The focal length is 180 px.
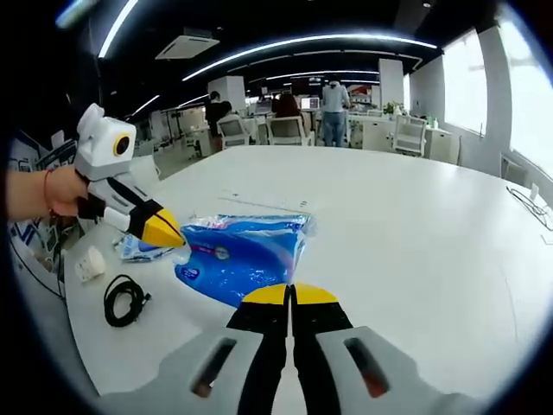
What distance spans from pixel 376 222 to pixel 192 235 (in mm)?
328

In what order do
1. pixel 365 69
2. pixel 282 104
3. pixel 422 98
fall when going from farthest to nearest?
pixel 365 69 → pixel 422 98 → pixel 282 104

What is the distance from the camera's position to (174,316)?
7.41 inches

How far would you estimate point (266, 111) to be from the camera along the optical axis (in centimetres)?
327.3

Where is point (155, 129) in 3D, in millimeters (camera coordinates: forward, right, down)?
(4158, -3898, -2196)

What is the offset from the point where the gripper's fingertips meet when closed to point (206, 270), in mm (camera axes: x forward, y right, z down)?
(30, -89, 12)

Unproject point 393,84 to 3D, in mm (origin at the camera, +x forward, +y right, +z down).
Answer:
(3892, 3248, -3531)

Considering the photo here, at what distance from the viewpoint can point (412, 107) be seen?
4.131 m

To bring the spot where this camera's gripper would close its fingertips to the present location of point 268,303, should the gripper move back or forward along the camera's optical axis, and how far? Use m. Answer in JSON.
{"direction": "back", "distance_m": 0.045}

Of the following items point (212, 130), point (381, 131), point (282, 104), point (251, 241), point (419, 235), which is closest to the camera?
point (251, 241)

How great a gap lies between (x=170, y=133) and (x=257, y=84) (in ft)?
11.069

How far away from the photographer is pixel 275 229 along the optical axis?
0.533 ft

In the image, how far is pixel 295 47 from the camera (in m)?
3.563

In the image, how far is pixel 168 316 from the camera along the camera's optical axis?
18.5 centimetres

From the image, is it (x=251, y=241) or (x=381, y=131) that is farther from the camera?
(x=381, y=131)

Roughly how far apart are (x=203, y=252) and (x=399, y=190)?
0.499 meters

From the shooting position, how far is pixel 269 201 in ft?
1.487

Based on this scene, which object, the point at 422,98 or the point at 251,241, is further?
the point at 422,98

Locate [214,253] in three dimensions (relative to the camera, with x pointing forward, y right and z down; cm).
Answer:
(16.9, -7.1, 5.2)

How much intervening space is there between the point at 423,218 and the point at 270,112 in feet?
11.466

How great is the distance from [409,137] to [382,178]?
2.355 m

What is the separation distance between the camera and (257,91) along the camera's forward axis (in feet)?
10.091

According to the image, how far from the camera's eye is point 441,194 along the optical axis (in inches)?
15.83

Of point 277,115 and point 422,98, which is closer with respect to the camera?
point 277,115

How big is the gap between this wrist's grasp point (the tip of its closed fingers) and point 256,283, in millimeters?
39

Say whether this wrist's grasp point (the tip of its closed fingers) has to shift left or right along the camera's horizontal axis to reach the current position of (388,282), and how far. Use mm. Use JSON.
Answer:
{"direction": "right", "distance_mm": 138}

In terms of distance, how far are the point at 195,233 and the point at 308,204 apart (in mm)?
294
